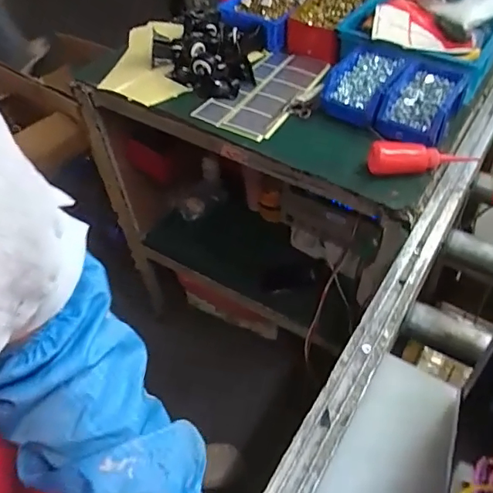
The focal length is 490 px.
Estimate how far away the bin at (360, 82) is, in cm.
86.9
